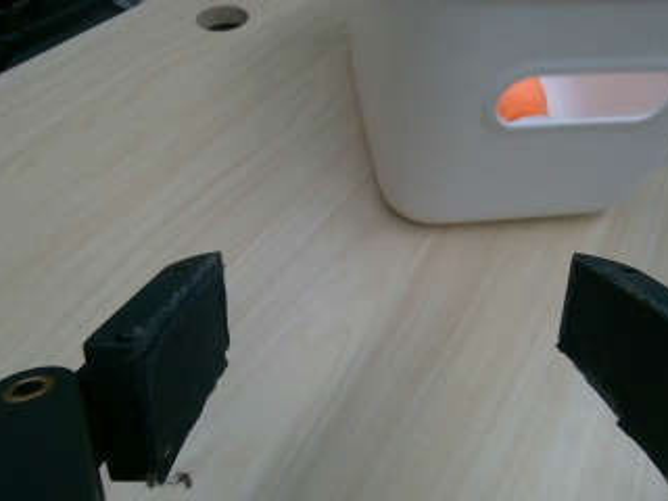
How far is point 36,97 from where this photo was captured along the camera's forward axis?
366 mm

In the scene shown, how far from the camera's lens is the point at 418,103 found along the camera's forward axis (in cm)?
21.2

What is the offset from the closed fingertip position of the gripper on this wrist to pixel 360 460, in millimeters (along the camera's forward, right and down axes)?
(96, -3, 90)

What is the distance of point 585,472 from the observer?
204 millimetres

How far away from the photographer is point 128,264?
0.273 metres

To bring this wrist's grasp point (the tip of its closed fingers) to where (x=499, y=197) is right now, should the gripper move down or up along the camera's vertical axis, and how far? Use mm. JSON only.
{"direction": "up", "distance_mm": 39}

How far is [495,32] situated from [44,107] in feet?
1.118

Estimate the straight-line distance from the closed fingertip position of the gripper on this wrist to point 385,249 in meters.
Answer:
0.165

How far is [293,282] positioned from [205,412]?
0.083 metres

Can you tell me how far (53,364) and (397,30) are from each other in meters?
0.234

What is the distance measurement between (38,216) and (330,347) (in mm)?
207

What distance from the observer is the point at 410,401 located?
22.4 centimetres

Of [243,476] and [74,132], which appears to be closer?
[243,476]

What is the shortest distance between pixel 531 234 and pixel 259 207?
6.90 inches

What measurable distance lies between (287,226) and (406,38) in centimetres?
13.7

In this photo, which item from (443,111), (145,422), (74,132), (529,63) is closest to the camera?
(145,422)

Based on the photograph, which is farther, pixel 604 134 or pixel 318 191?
pixel 318 191

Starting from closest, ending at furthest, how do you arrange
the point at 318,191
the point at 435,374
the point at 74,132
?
the point at 435,374 < the point at 318,191 < the point at 74,132

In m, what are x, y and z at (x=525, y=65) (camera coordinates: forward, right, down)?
(0.190, 0.082, -0.079)

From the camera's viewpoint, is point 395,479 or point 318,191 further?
point 318,191

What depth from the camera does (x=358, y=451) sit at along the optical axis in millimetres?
211

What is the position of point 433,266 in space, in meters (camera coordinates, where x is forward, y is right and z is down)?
(0.270, 0.060, 0.009)

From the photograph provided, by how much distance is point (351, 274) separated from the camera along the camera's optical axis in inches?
10.52

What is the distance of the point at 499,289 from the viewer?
260mm

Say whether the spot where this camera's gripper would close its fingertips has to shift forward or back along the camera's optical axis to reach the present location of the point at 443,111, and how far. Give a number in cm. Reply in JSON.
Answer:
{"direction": "forward", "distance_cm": 9.8}

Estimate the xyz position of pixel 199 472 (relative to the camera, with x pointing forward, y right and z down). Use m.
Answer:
(0.207, -0.061, 0.101)

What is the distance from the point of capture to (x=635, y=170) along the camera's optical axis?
25.2cm
